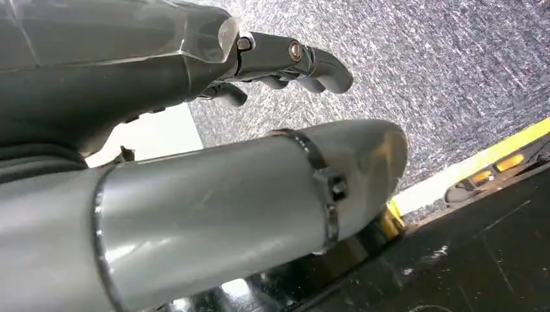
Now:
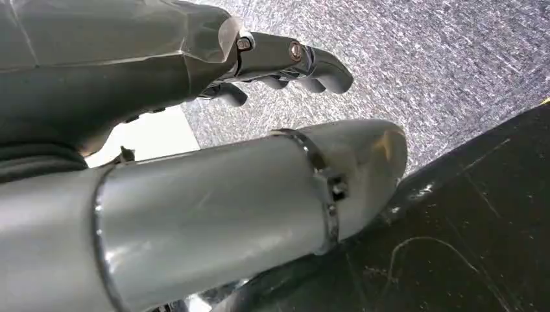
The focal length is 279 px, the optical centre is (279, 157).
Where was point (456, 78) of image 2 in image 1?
[461, 85]
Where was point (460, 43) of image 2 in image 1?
[471, 49]
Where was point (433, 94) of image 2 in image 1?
[436, 97]
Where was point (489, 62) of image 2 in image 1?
[497, 73]
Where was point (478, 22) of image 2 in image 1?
[493, 30]
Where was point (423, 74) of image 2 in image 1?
[429, 76]
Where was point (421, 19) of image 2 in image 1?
[436, 17]
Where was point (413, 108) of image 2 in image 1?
[413, 108]
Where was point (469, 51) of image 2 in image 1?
[479, 58]
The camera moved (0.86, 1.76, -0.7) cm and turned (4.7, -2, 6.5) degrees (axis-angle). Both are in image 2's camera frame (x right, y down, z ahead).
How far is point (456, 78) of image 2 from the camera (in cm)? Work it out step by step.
In image 1: (461, 85)
Lens distortion: small
Without the rotation = (461, 85) rotated by (-4.7, 2, -6.5) degrees = (463, 87)
Shift in y = 87 − 78 = 9 px, too small to triangulate
Depth by eye ≈ 51.9 cm
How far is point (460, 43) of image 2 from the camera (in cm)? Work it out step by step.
In image 1: (471, 49)
Lens distortion: small
Without the rotation = (471, 49) rotated by (-4.7, 2, -6.5) degrees = (467, 51)
Shift in y = 51 − 43 = 8 px, too small to triangulate
Depth by eye ≈ 50.6 cm
